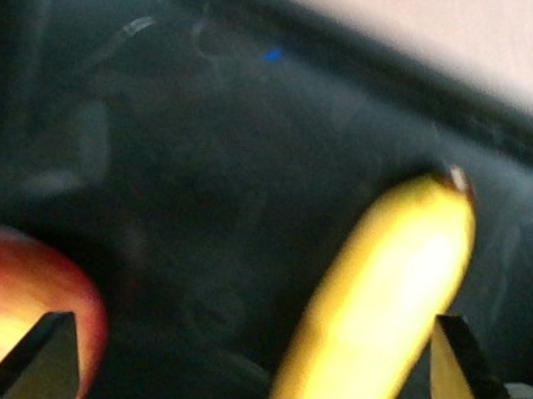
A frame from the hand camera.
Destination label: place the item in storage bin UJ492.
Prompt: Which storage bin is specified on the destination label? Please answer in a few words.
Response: Storage bin UJ492

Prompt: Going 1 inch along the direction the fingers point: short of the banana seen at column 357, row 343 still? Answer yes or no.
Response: Yes.

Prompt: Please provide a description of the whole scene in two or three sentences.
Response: A yellow, banana-like object lies on a dark, scuffed surface resembling a tray, and a rounded red and yellow fruit is partly visible at the left edge. The tips of a gripper appear near the bottom left and bottom right, and a pale surface is visible at the upper right.

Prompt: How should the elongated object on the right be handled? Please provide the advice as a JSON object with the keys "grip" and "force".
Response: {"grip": "close the fingers across its narrow sides, near the middle", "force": "gentle"}

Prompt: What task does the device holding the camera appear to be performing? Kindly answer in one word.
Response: Grasping

